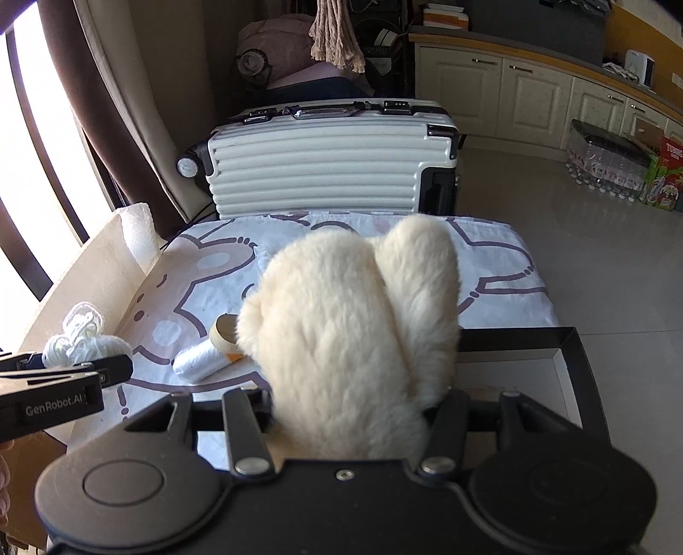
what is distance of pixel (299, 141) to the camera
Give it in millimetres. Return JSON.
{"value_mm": 501}
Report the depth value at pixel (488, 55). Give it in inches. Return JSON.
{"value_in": 35.5}
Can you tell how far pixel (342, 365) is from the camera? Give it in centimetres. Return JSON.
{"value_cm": 8.7}
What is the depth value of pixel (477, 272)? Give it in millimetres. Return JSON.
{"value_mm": 477}
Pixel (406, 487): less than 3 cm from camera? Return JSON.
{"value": false}
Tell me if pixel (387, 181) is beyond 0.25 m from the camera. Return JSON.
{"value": true}
